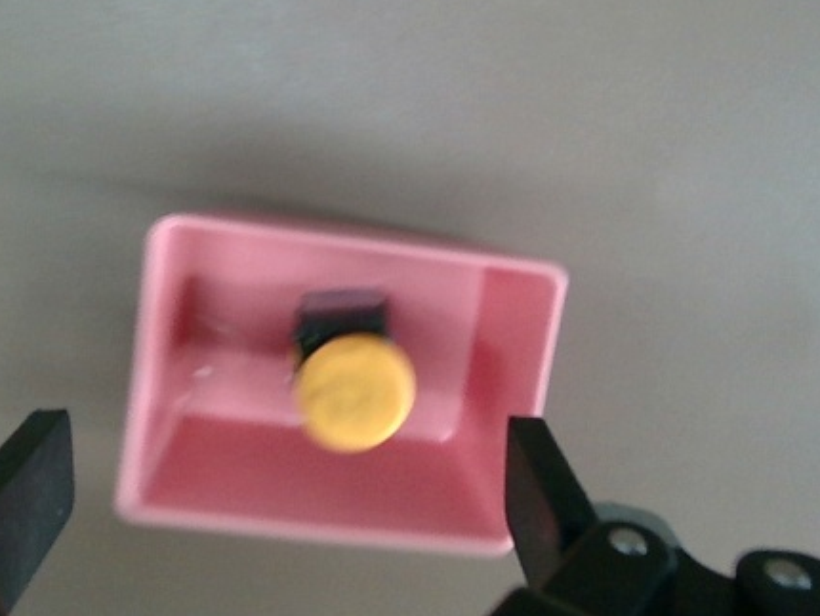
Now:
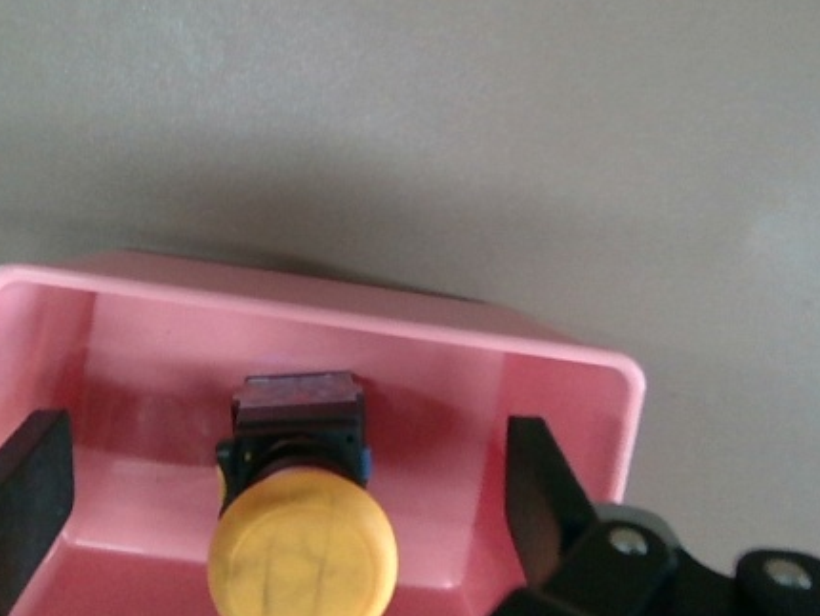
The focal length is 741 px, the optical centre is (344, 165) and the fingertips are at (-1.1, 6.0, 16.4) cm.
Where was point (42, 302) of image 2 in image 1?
[184, 240]
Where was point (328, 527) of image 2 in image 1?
[369, 369]
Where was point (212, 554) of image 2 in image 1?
[301, 386]
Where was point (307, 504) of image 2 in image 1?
[356, 355]
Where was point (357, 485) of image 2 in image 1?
[386, 344]
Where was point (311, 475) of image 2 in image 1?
[359, 338]
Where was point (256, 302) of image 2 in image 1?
[322, 233]
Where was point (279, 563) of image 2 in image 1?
[340, 390]
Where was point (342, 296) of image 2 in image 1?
[370, 233]
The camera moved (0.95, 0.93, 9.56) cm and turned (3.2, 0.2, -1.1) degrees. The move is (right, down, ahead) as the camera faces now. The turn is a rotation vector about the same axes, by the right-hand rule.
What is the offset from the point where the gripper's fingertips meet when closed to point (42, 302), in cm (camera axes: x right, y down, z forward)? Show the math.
Same point in image 1: (184, 240)
Lens distortion: small
Corrected for the turn = (184, 240) rotated by (-3.2, -0.2, 1.1) degrees = (178, 279)
Shift in x = 178 - 42 = 136 px
Pixels from centre = 178 - 344 = -166 px
Depth = (focal length · move right - pixels from centre · move ahead) / shift = (741 · 0.95 - (-166) · 9.56) / 136 = (703.95 - (-1586.96)) / 136 = 2290.91 / 136 = 16.8 cm
Right of the camera = (x - centre x) · depth / focal length = (42 - 344) · 16.8 / 741 = -6.8 cm
Down from the camera = (y - centre y) · depth / focal length = (302 - 165) · 16.8 / 741 = 3.1 cm
Offset = (right, down, depth) - fingertips = (-6.8, 3.1, 16.8) - (-1.1, 6.0, 16.4) = (-5.7, -2.9, 0.4) cm
Would closing now pinch that exact spot? no
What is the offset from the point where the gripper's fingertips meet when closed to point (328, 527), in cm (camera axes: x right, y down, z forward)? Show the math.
Same point in image 1: (369, 369)
Lens distortion: small
Corrected for the turn = (369, 369) rotated by (-3.2, -0.2, 1.1) degrees = (362, 415)
Shift in y = 415 - 527 = -112 px
Pixels from centre = 415 - 165 = 250 px
Depth = (focal length · move down - pixels from centre · move ahead) / shift = (741 · 0.93 - 250 · 9.56) / (-112) = (689.13 - 2390) / (-112) = -1700.87 / (-112) = 15.2 cm
Right of the camera = (x - centre x) · depth / focal length = (328 - 344) · 15.2 / 741 = -0.3 cm
Down from the camera = (y - centre y) · depth / focal length = (527 - 165) · 15.2 / 741 = 7.4 cm
Offset = (right, down, depth) - fingertips = (-0.3, 7.4, 15.2) - (-1.1, 6.0, 16.4) = (0.8, 1.4, -1.2) cm
Would closing now pinch that exact spot? maybe
